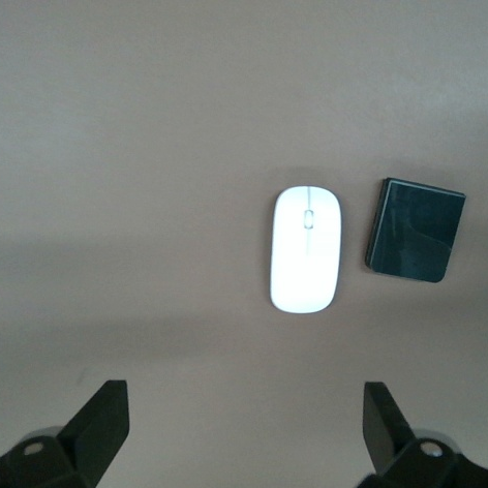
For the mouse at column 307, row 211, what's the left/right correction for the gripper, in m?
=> 0.040 m to the right
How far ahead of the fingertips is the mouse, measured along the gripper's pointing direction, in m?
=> 0.177 m
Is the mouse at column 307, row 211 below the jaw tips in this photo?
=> no
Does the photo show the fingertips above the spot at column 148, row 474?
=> yes
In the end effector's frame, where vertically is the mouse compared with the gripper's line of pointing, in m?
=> 0.081 m up
